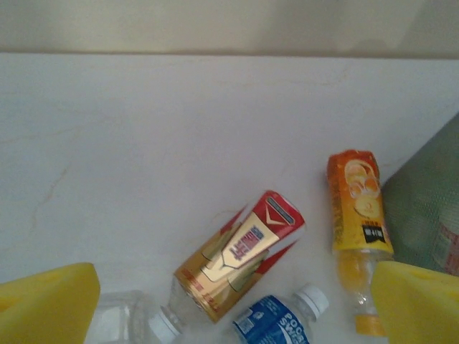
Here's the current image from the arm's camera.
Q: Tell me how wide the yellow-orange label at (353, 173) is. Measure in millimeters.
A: 54 millimeters
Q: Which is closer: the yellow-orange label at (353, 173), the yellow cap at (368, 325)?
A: The yellow cap
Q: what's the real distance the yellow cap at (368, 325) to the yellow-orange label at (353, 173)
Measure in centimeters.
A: 16.0 centimeters
